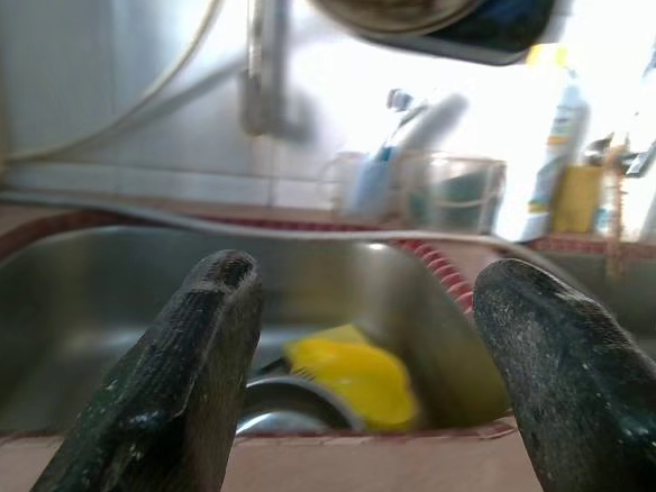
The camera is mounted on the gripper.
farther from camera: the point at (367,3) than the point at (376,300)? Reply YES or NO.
NO.
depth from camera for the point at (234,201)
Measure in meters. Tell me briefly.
Its depth is about 0.586 m.
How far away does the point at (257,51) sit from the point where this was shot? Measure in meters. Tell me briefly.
Around 0.502 m.
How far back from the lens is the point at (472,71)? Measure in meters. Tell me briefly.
I'd estimate 0.564 m.
